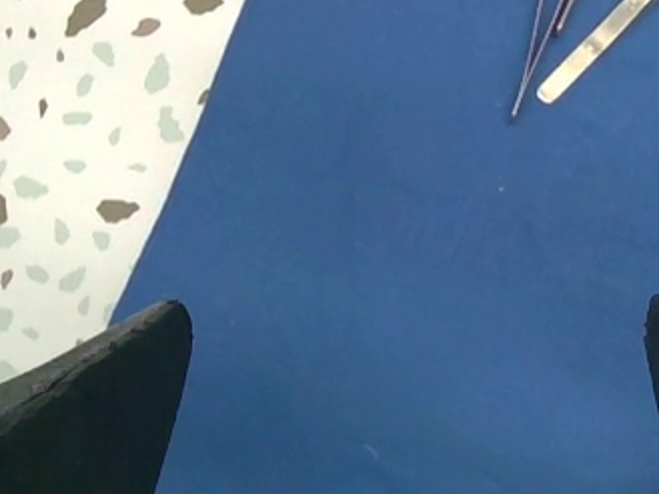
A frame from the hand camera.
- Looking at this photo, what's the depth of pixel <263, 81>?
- About 37 cm
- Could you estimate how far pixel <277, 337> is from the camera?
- About 35 cm
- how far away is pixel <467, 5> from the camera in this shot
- About 35 cm
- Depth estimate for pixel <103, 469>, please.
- About 12 cm
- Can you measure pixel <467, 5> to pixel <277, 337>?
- About 17 cm
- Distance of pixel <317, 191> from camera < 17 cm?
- Nope
